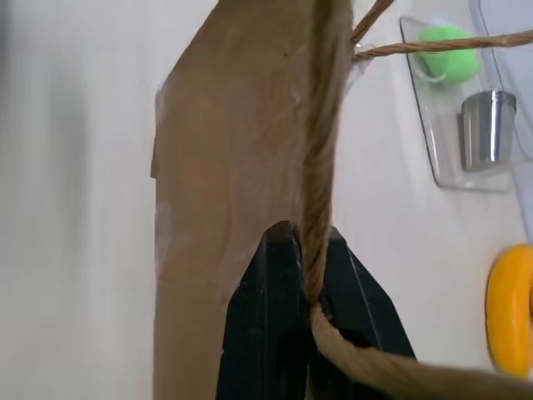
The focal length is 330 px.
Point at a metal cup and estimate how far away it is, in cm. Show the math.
Location: (487, 112)
Edge pixels: (462, 130), (513, 130)
Apparent size = 513 - 462 = 51 px
Physical size: about 6.1 cm
Distance from the camera = focal length * physical size / apparent size = 330 * 6.1 / 51 = 39.5 cm
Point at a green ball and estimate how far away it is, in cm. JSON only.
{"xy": [458, 66], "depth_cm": 41.2}
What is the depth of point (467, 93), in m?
0.463
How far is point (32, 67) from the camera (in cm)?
21.2
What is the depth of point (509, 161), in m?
0.398
